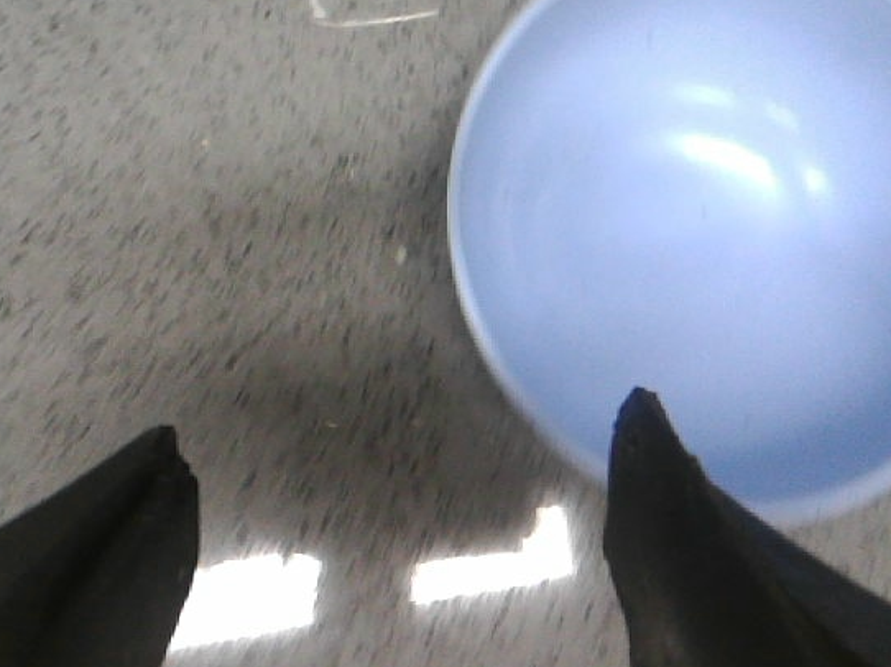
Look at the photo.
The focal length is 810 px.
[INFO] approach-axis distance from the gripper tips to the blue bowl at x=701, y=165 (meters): 0.135
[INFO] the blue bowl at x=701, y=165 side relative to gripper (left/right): right
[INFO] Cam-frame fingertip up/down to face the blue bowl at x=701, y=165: up
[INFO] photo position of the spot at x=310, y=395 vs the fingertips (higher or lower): higher
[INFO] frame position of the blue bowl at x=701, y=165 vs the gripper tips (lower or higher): higher
